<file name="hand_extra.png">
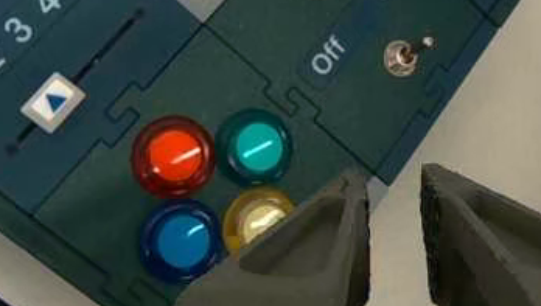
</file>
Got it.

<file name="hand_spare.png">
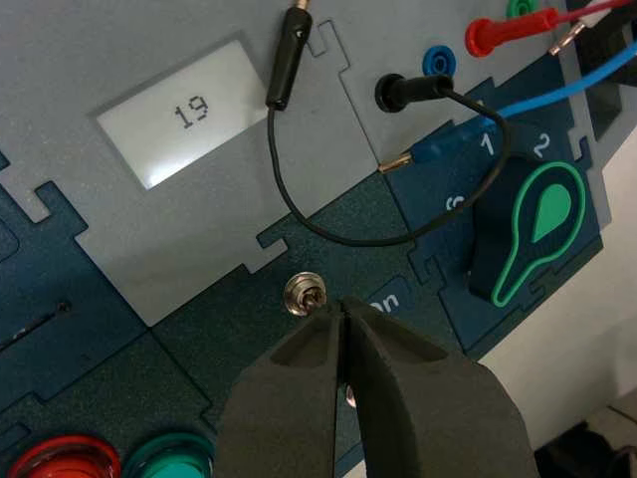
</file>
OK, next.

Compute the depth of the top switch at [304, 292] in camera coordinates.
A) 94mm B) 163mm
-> B) 163mm
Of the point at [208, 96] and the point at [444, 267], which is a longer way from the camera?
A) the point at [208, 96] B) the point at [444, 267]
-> B) the point at [444, 267]
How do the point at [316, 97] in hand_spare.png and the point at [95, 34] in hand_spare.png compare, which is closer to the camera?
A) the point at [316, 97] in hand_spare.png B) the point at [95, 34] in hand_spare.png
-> B) the point at [95, 34] in hand_spare.png
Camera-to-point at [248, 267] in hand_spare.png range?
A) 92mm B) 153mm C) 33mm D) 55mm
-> B) 153mm
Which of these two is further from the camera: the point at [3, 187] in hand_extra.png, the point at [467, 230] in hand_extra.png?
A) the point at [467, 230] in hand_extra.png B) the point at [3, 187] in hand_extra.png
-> B) the point at [3, 187] in hand_extra.png
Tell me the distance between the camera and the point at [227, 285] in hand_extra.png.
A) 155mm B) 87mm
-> B) 87mm
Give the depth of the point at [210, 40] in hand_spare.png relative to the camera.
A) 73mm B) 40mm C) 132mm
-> C) 132mm
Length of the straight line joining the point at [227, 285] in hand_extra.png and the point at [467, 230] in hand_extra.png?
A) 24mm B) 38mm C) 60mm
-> B) 38mm
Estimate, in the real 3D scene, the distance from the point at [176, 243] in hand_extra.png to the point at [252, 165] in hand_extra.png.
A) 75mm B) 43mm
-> B) 43mm
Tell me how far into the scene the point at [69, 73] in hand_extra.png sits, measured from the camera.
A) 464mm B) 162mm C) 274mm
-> C) 274mm
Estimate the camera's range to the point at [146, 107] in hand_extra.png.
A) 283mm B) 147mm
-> A) 283mm
